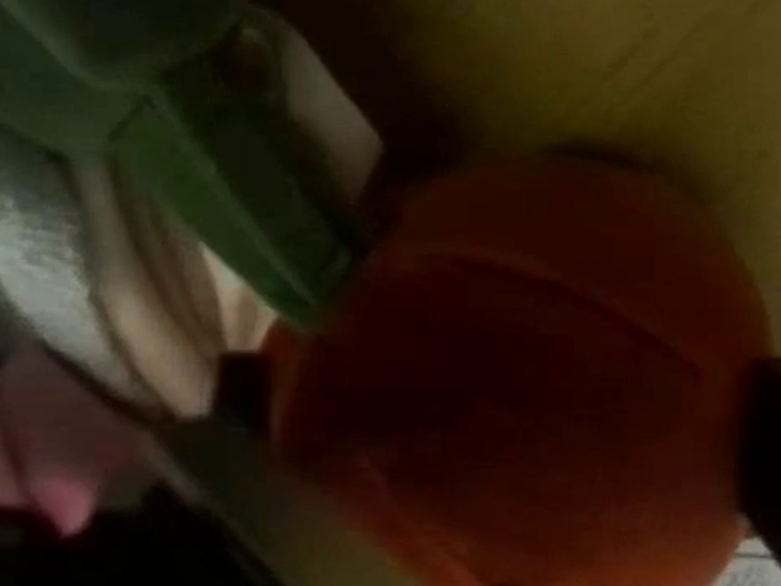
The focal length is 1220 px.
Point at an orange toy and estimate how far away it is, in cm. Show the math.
Pixel: (515, 380)
Opposite edges: (383, 240), (732, 547)
Size in the image = √((732 - 383)² + (547 - 240)²) = 465 px
True size ≈ 6.2 cm
Depth = focal length × true size / size in the image = 1220 × 6.2 / 465 = 16.3 cm
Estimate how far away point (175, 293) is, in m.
0.198
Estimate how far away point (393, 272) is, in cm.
17.0
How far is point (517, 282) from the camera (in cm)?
16.4
